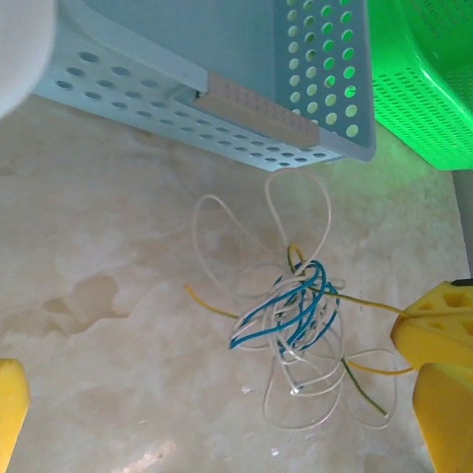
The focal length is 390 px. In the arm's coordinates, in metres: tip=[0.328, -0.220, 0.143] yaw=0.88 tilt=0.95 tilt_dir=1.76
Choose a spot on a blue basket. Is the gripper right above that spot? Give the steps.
Blue basket: pixel (204, 123)
Going straight down, the gripper lands at: (44, 352)
Offset right in the image ≈ 0.061 m
Offset up in the image ≈ 0.126 m
Image right, in the arm's axes = (cos(yaw), sin(yaw)) = (cos(0.88), sin(0.88)) = (0.637, 0.771)
Image up, in the arm's axes = (-sin(yaw), cos(yaw)) = (-0.771, 0.637)
Move = offset right × image right + offset up × image up = 0.061 × (0.637, 0.771) + 0.126 × (-0.771, 0.637) = (-0.058, 0.127) m
Goal = tip + move = (0.328, -0.220) + (-0.058, 0.127) = (0.270, -0.093) m
Length of the move = √((-0.058)² + 0.127²) = 0.140 m
Lined up (within 0.02 m)? 0.140 ≥ 0.02, so no
